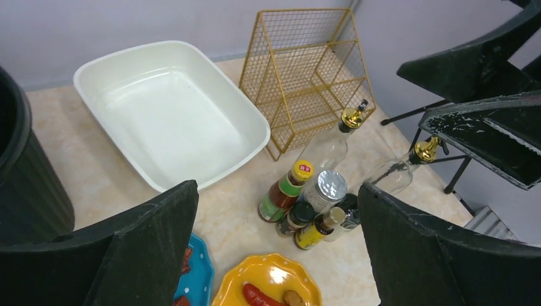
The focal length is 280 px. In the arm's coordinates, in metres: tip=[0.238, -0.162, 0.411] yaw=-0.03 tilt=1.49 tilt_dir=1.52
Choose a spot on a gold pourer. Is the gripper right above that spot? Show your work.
Gold pourer: at (425, 148)
Spot straight below the gripper: (210, 293)
Offset right in the picture ~ 0.280 m
Offset up in the picture ~ 0.179 m
Picture right, in the arm's axes = (cos(yaw), sin(yaw)) = (cos(-0.03), sin(-0.03)) = (1.000, -0.030)
Picture up, in the arm's axes = (-sin(yaw), cos(yaw)) = (0.030, 1.000)
Move = offset right * picture right + offset up * picture up = 0.280 * (1.000, -0.030) + 0.179 * (0.030, 1.000) = (0.285, 0.171) m
Target = tip + move = (0.238, -0.162) + (0.285, 0.171) = (0.523, 0.009) m
Length of the move = sqrt(0.285**2 + 0.171**2) = 0.332 m
Lined up (within 0.02 m)? 0.332 >= 0.02, so no
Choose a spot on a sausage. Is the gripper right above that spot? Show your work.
Sausage: at (251, 289)
Spot straight below the gripper: (210, 293)
Offset right in the picture ~ 0.065 m
Offset up in the picture ~ 0.007 m
Picture right, in the arm's axes = (cos(yaw), sin(yaw)) = (cos(-0.03), sin(-0.03)) = (1.000, -0.030)
Picture up, in the arm's axes = (-sin(yaw), cos(yaw)) = (0.030, 1.000)
Move = offset right * picture right + offset up * picture up = 0.065 * (1.000, -0.030) + 0.007 * (0.030, 1.000) = (0.065, 0.005) m
Target = tip + move = (0.238, -0.162) + (0.065, 0.005) = (0.303, -0.157) m
Length of the move = sqrt(0.065**2 + 0.005**2) = 0.065 m
Lined up (within 0.02 m)? 0.065 >= 0.02, so no
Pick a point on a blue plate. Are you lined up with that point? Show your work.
Blue plate: at (194, 287)
Spot straight below the gripper: (210, 293)
Offset right in the picture ~ -0.026 m
Offset up in the picture ~ 0.009 m
Picture right, in the arm's axes = (cos(yaw), sin(yaw)) = (cos(-0.03), sin(-0.03)) = (1.000, -0.030)
Picture up, in the arm's axes = (-sin(yaw), cos(yaw)) = (0.030, 1.000)
Move = offset right * picture right + offset up * picture up = -0.026 * (1.000, -0.030) + 0.009 * (0.030, 1.000) = (-0.026, 0.010) m
Target = tip + move = (0.238, -0.162) + (-0.026, 0.010) = (0.212, -0.152) m
Length of the move = sqrt((-0.026)**2 + 0.010**2) = 0.028 m
Lined up (within 0.02 m)? 0.028 >= 0.02, so no
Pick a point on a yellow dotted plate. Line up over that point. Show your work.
Yellow dotted plate: at (277, 274)
Spot straight below the gripper: (210, 293)
Offset right in the picture ~ 0.118 m
Offset up in the picture ~ 0.039 m
Picture right, in the arm's axes = (cos(yaw), sin(yaw)) = (cos(-0.03), sin(-0.03)) = (1.000, -0.030)
Picture up, in the arm's axes = (-sin(yaw), cos(yaw)) = (0.030, 1.000)
Move = offset right * picture right + offset up * picture up = 0.118 * (1.000, -0.030) + 0.039 * (0.030, 1.000) = (0.119, 0.035) m
Target = tip + move = (0.238, -0.162) + (0.119, 0.035) = (0.357, -0.127) m
Length of the move = sqrt(0.119**2 + 0.035**2) = 0.124 m
Lined up to begin with (within 0.02 m)? 0.124 >= 0.02, so no
